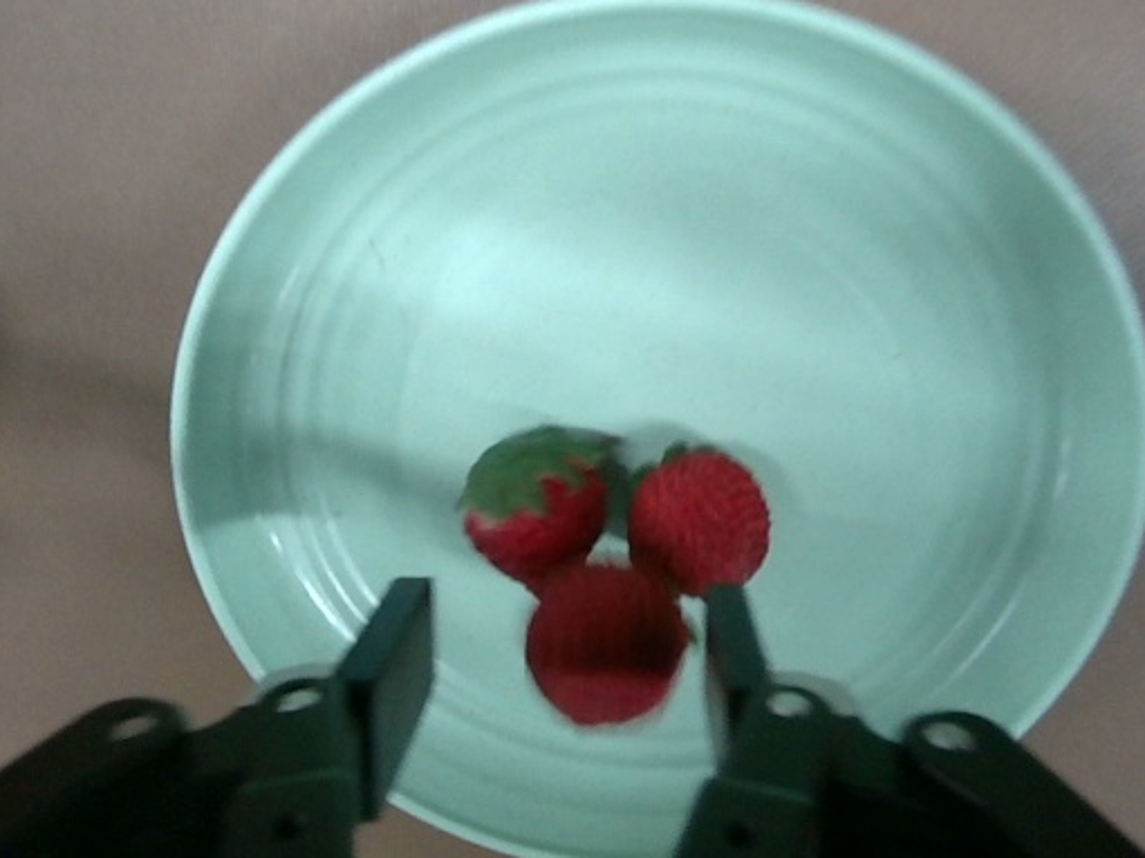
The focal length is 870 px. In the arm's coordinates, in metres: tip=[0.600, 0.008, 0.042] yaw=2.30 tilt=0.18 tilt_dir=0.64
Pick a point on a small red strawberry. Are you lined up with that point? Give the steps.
Small red strawberry: pixel (606, 639)
Going straight down, the gripper lands at: (566, 658)
Gap right in the picture ≈ 0.008 m
Gap up in the picture ≈ 0.004 m
Picture right, in the arm's axes = (cos(yaw), sin(yaw)) = (cos(2.30), sin(2.30)) = (-0.666, 0.746)
Picture up, in the arm's axes = (-sin(yaw), cos(yaw)) = (-0.746, -0.666)
Move = gap right * picture right + gap up * picture up = 0.008 * (-0.666, 0.746) + 0.004 * (-0.746, -0.666) = (-0.008, 0.003) m
Goal = tip + move = (0.600, 0.008) + (-0.008, 0.003) = (0.592, 0.011) m
Length of the move = sqrt((-0.008)^2 + 0.003^2) = 0.009 m
Lined up (within 0.02 m)? 0.009 < 0.02, so yes
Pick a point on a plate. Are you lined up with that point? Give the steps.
Plate: pixel (655, 213)
Going straight down, the gripper lands at: (566, 658)
Gap right in the picture ≈ 0.018 m
Gap up in the picture ≈ 0.078 m
Picture right, in the arm's axes = (cos(yaw), sin(yaw)) = (cos(2.30), sin(2.30)) = (-0.666, 0.746)
Picture up, in the arm's axes = (-sin(yaw), cos(yaw)) = (-0.746, -0.666)
Move = gap right * picture right + gap up * picture up = 0.018 * (-0.666, 0.746) + 0.078 * (-0.746, -0.666) = (-0.070, -0.039) m
Goal = tip + move = (0.600, 0.008) + (-0.070, -0.039) = (0.530, -0.031) m
Length of the move = sqrt((-0.070)^2 + (-0.039)^2) = 0.080 m
Lined up (within 0.02 m)? 0.080 >= 0.02, so no
